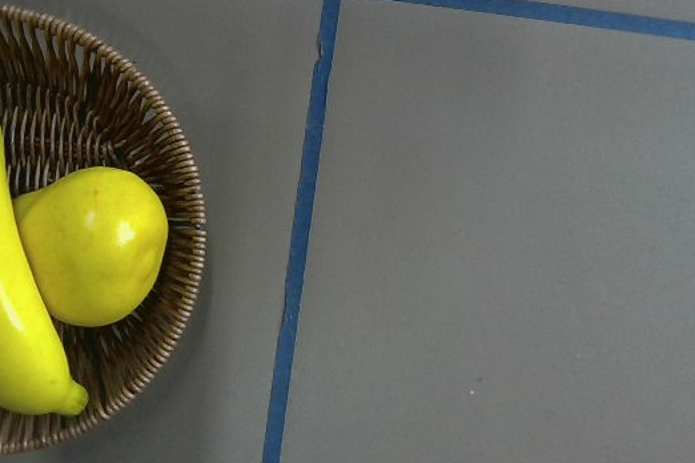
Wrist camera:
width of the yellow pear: 6.4 centimeters
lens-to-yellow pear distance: 27.7 centimeters
